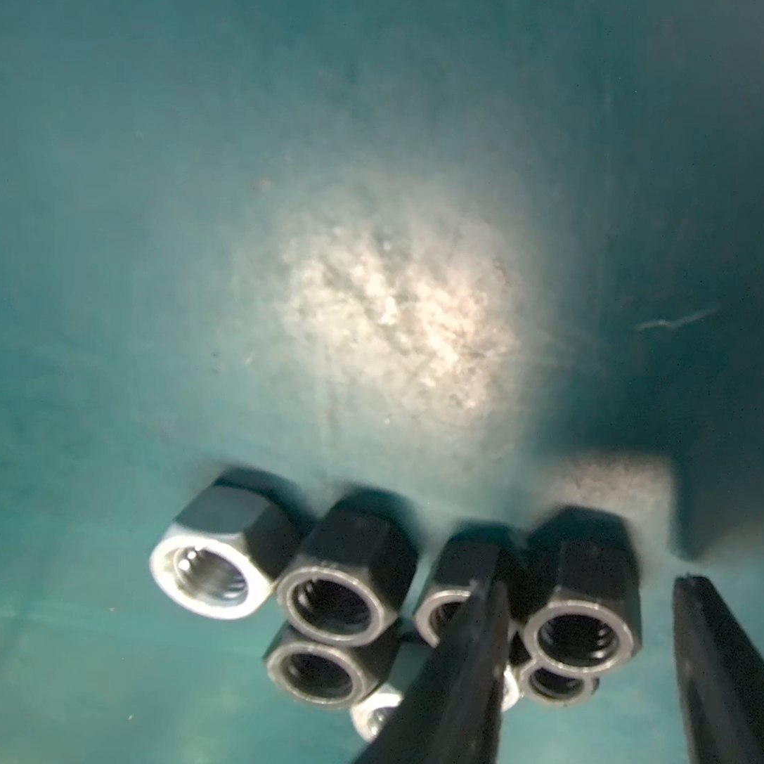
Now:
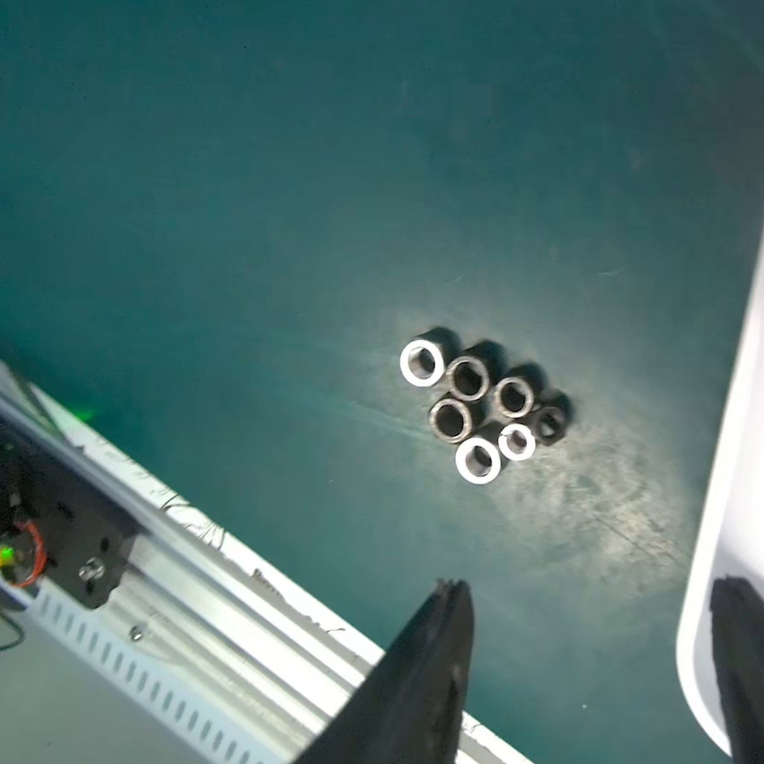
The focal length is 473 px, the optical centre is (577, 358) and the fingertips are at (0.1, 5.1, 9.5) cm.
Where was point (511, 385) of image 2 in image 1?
[454, 603]
